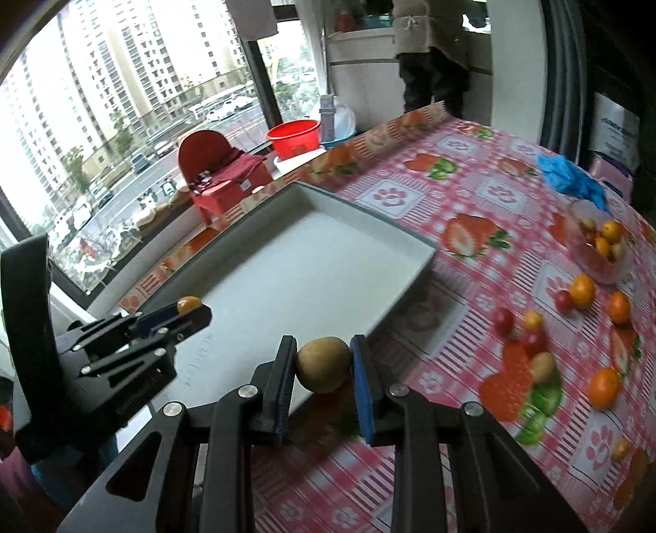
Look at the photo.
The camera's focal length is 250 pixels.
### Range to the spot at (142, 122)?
Roughly 143 centimetres.

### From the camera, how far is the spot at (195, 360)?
Roughly 22 centimetres.

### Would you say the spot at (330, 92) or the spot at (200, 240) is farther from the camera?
The spot at (330, 92).

